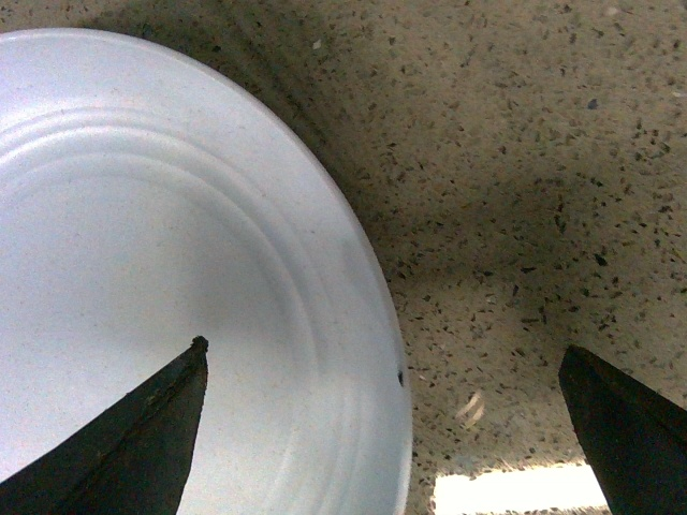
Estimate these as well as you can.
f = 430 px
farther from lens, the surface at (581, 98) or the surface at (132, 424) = The surface at (581, 98)
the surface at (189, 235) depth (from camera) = 0.13 m
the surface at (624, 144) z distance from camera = 0.12 m
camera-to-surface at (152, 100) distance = 0.13 m
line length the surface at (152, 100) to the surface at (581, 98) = 0.13 m
